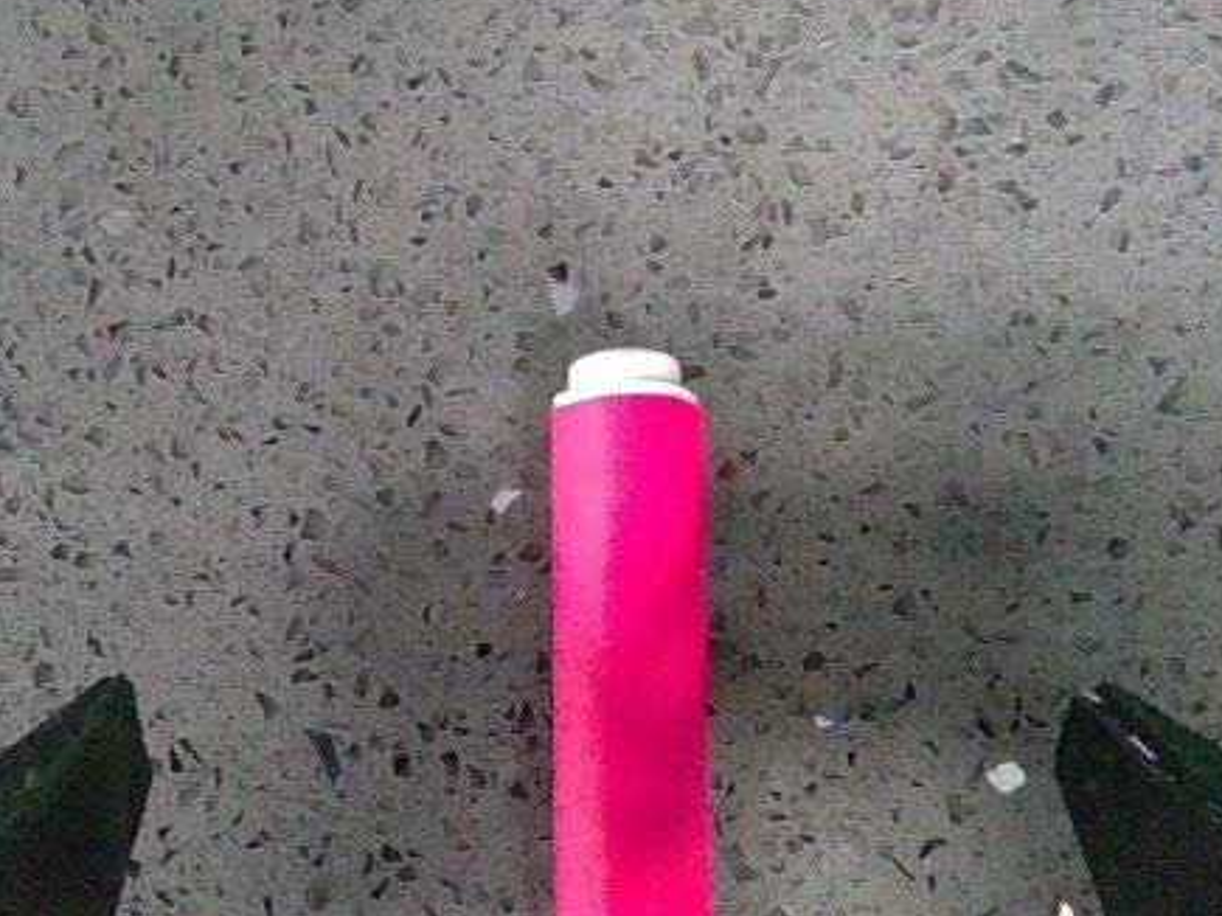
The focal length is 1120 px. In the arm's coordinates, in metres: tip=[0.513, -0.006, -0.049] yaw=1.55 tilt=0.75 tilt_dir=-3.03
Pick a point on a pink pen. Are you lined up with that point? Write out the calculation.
Pink pen: pixel (630, 490)
Going straight down, the gripper lands at: (579, 714)
Error right in the picture ~ 0.006 m
Error up in the picture ~ 0.021 m
Picture right, in the arm's axes = (cos(yaw), sin(yaw)) = (cos(1.55), sin(1.55)) = (0.021, 1.000)
Picture up, in the arm's axes = (-sin(yaw), cos(yaw)) = (-1.000, 0.021)
Move = error right * picture right + error up * picture up = 0.006 * (0.021, 1.000) + 0.021 * (-1.000, 0.021) = (-0.021, 0.006) m
Goal = tip + move = (0.513, -0.006) + (-0.021, 0.006) = (0.492, 0.000) m
Distance to move = sqrt((-0.021)**2 + 0.006**2) = 0.022 m
Lined up (within 0.02 m)? 0.022 >= 0.02, so no
